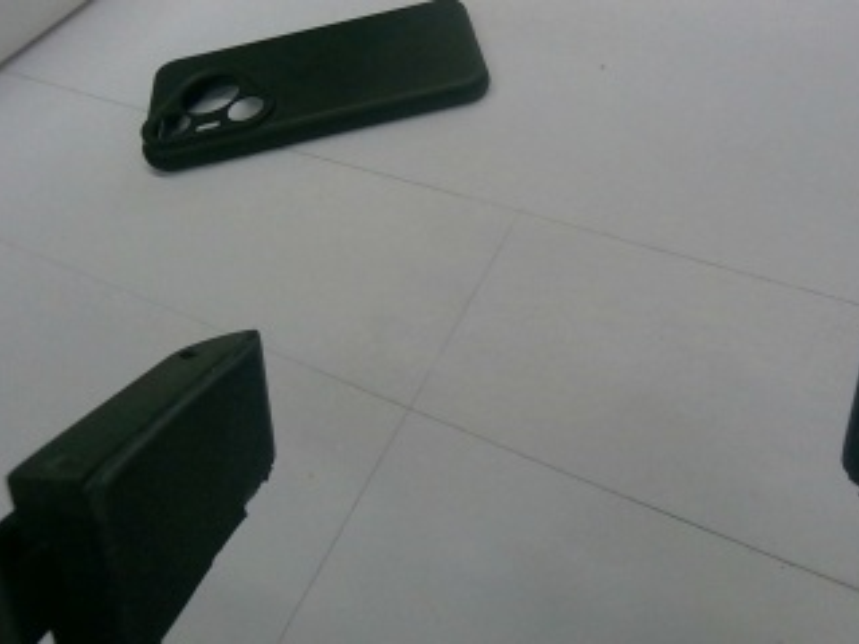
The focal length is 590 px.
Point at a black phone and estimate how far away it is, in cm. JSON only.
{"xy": [283, 89], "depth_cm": 28.0}
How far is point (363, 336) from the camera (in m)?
0.214
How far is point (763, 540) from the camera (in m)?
0.164
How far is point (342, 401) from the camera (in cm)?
20.1
